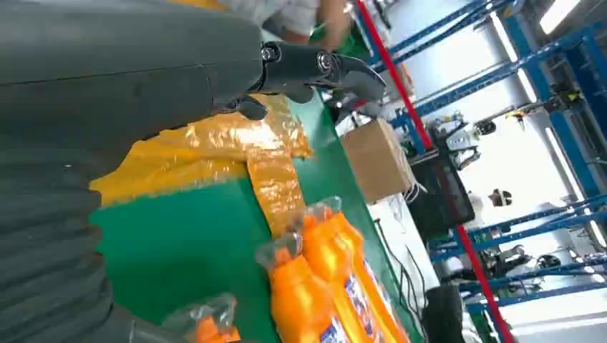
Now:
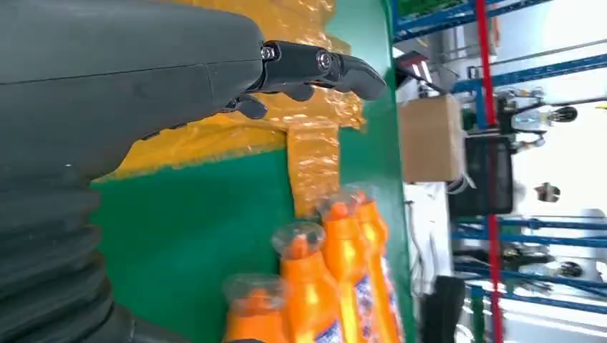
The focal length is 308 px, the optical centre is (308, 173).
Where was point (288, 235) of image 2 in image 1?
[268, 247]
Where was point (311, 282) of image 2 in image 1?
[300, 284]
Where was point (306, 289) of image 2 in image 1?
[297, 290]
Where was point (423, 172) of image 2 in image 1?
[378, 187]
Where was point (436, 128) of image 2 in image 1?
[378, 148]
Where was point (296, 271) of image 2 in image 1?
[284, 276]
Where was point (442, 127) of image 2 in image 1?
[383, 146]
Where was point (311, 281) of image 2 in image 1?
[300, 283]
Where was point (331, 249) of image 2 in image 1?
[312, 253]
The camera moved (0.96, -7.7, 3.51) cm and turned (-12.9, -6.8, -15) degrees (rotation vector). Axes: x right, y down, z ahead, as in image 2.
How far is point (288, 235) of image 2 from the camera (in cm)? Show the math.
In image 1: (268, 247)
Lens distortion: small
With the camera's turn undone = (268, 247) rotated by (12.9, 6.8, 15) degrees = (297, 169)
Shift in y = 169 - 235 = -66 px
Pixels from centre = 169 - 173 = -4 px
Depth = (focal length · move down - pixels from centre · move ahead) / shift = (308 · (-7.7) - (-4) · 3.51) / (-66) = (-2371.6 - (-14.04)) / (-66) = -2357.56 / (-66) = 35.7 cm
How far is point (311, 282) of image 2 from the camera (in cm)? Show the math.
In image 1: (300, 284)
Lens distortion: small
With the camera's turn undone = (300, 284) rotated by (12.9, 6.8, 15) degrees = (318, 210)
Shift in y = 210 - 282 = -72 px
Pixels from centre = 210 - 173 = 37 px
Depth = (focal length · move down - pixels from centre · move ahead) / shift = (308 · (-7.7) - 37 · 3.51) / (-72) = (-2371.6 - 129.87) / (-72) = -2501.47 / (-72) = 34.7 cm
